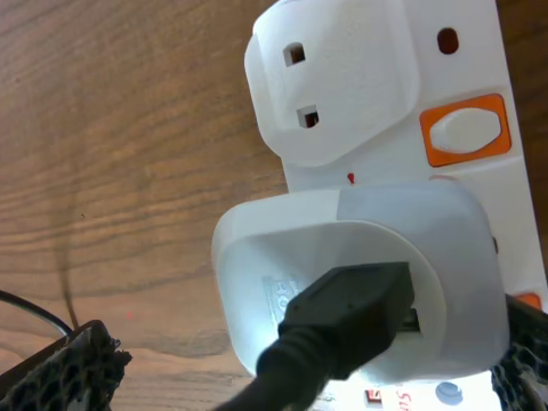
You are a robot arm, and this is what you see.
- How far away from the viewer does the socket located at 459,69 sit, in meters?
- 0.092 meters.
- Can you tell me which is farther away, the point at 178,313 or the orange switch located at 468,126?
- The point at 178,313.
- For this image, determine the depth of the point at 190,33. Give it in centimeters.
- 15.2 centimeters.
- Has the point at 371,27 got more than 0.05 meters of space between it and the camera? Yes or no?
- Yes.
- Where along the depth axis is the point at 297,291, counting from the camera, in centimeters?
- 8.4 centimeters.
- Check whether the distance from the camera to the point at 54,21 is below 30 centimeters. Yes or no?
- Yes.
